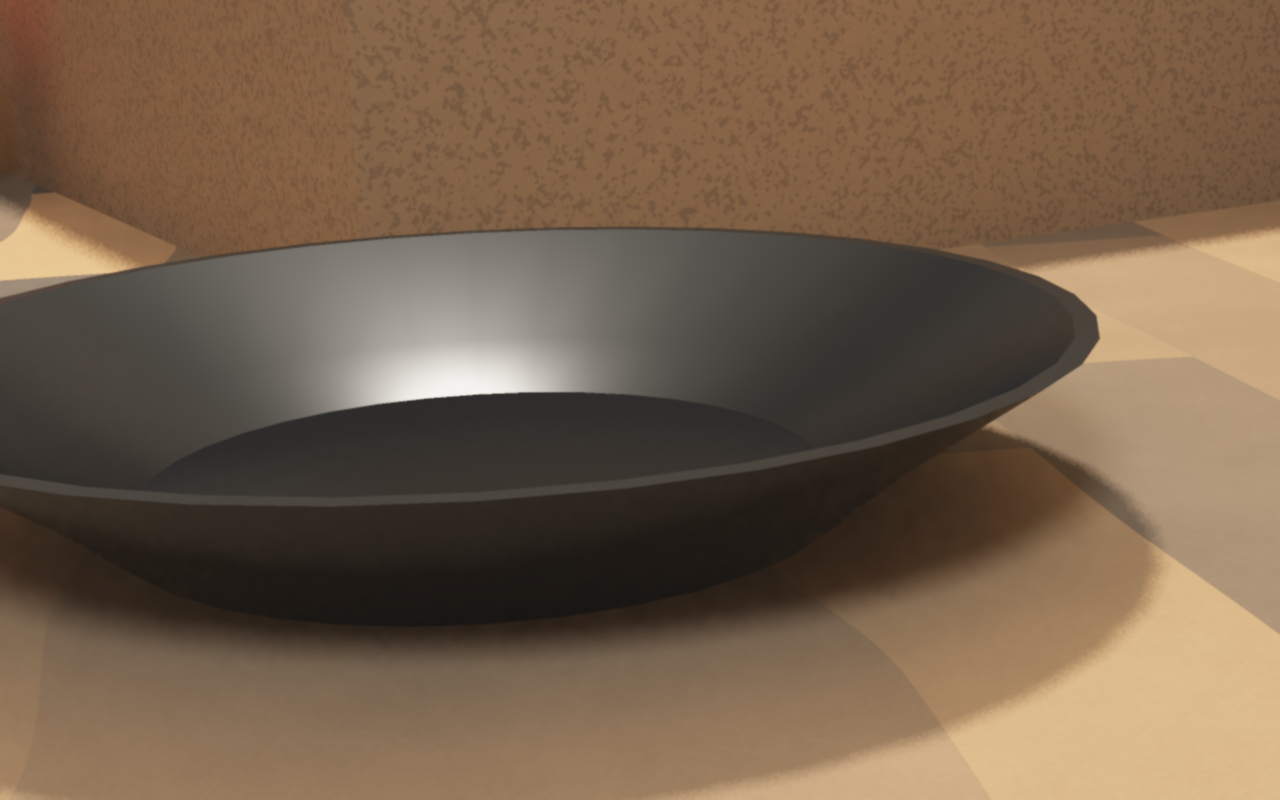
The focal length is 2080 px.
When pixel (473, 588) and the plate at (503, 410) are compared by camera distance, the farther is the plate at (503, 410).
Pixel (1058, 112) appears at a camera distance of 46.4 cm.
The distance from the camera to pixel (315, 411) comes out to 31.6 cm.
Seen from the camera, pixel (778, 339) lies at a depth of 31.9 cm.
Seen from the camera, of pixel (576, 242) and pixel (837, 380) the further one is pixel (576, 242).
The picture puts pixel (778, 701) at a depth of 20.9 cm.
